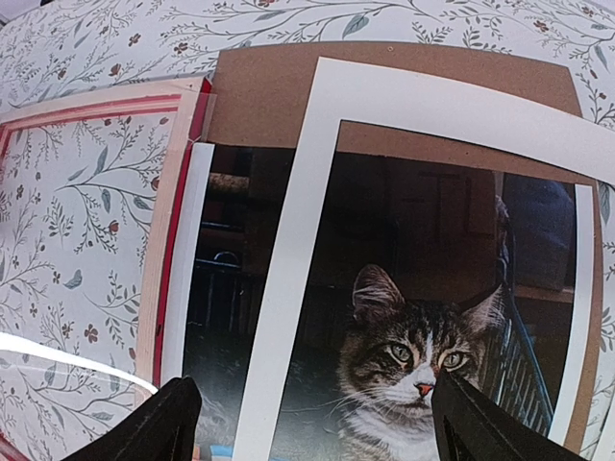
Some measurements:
Of the spot at 173,79 and the spot at 476,435, the one in front from the camera's view is the spot at 476,435.
The distance between the lens and the spot at 152,399 is 7.6 centimeters.
The straight-line distance between the spot at 152,399 and the spot at 271,276 is 13.1 centimeters.
